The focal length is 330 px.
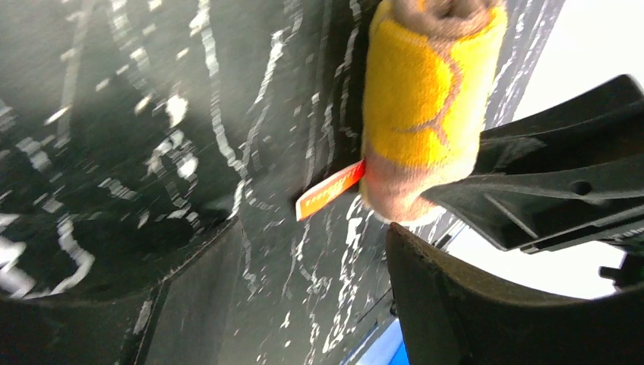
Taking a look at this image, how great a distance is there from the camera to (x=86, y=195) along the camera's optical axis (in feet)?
0.32

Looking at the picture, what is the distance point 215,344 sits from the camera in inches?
4.51

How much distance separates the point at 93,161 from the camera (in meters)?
0.09

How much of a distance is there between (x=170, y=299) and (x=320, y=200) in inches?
4.92

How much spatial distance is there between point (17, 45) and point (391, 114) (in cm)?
12.9

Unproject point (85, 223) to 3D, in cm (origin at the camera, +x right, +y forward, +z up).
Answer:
(-7.1, 10.0, -1.1)

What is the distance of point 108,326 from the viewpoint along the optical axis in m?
0.06

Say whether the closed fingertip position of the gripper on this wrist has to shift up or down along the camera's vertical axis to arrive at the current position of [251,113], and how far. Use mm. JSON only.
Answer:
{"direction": "up", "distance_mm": 47}

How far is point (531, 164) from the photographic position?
214 millimetres

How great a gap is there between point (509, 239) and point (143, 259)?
0.21 m

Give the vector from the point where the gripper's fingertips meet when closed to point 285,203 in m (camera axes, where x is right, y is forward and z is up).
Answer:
(-0.014, 0.026, 0.009)

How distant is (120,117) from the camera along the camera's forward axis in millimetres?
94

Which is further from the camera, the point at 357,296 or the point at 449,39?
the point at 357,296

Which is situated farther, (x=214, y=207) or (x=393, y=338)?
(x=393, y=338)

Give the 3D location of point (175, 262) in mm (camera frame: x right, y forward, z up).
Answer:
(-40, 94, -22)

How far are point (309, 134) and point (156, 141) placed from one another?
0.08 m

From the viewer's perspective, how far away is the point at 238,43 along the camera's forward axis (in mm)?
113

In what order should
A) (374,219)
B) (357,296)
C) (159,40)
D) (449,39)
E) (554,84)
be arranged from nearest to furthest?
(159,40) → (449,39) → (374,219) → (357,296) → (554,84)

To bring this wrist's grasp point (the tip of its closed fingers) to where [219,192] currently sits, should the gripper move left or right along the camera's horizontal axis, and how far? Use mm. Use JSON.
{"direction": "left", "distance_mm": 38}

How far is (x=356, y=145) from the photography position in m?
0.21

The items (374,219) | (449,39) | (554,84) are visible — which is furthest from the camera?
(554,84)

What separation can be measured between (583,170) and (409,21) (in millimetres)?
124

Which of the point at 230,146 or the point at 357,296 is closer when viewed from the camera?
the point at 230,146

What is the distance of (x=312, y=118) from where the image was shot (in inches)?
6.38

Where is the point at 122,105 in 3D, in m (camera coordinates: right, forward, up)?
(-0.055, 0.093, 0.023)

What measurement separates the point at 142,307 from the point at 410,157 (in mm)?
127

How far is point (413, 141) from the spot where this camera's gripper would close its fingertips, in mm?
61
